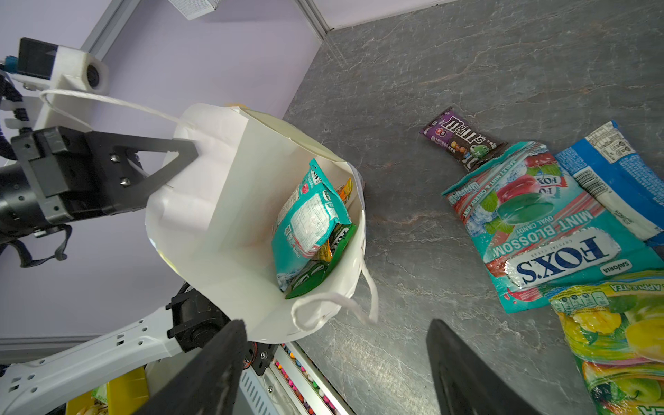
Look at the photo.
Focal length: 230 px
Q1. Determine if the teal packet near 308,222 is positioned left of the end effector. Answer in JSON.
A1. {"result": true}

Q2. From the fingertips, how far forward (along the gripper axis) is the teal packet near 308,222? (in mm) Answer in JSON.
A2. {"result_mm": 187}

